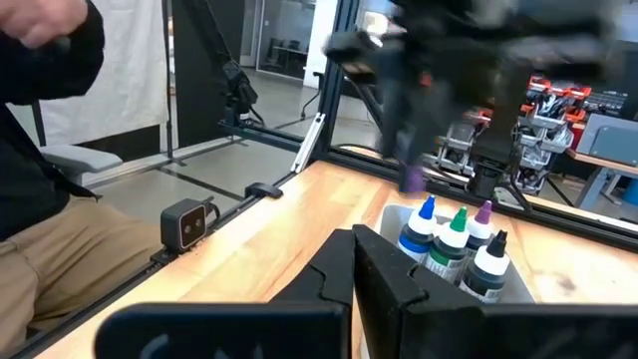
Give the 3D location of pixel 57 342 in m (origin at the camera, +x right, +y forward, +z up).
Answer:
(-0.207, 0.252, -0.127)

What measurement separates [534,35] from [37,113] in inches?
86.05

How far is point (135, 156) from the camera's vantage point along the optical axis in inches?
90.32

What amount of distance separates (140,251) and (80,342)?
46.2 cm

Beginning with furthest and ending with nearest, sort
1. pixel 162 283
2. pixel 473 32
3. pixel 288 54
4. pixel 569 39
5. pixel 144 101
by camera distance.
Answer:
pixel 288 54
pixel 144 101
pixel 162 283
pixel 473 32
pixel 569 39

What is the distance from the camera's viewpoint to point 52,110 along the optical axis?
5.632 feet

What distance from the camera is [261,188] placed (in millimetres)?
547

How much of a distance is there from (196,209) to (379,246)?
329 mm

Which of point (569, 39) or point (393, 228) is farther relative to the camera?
point (393, 228)

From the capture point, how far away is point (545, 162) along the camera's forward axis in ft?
6.351

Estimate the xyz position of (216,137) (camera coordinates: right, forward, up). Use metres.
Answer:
(-0.997, 3.097, 0.423)

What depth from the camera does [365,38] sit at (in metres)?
0.246

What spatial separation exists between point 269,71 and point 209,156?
104.17 inches

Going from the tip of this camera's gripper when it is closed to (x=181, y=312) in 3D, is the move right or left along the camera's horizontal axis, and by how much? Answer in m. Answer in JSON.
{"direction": "left", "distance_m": 0.026}

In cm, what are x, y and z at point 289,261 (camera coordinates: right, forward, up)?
(-3.8, 39.5, -9.8)

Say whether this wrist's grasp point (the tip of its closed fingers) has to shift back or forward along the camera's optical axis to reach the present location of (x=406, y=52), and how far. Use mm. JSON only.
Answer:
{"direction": "forward", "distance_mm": 104}

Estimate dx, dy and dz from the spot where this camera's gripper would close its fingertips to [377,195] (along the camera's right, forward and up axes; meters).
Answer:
(0.098, 0.513, -0.010)

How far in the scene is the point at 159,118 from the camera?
238.5cm

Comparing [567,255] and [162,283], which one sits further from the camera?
[567,255]

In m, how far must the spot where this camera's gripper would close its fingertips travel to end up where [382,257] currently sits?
0.031

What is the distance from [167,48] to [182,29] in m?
0.207

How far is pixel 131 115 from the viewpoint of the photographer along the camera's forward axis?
216.0cm

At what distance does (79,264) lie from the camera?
0.624 metres

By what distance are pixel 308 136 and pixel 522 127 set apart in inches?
70.49

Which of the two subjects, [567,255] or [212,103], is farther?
[212,103]

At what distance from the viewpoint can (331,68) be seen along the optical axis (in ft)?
2.234

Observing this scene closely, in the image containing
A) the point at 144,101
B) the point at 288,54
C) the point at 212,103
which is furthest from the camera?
the point at 288,54
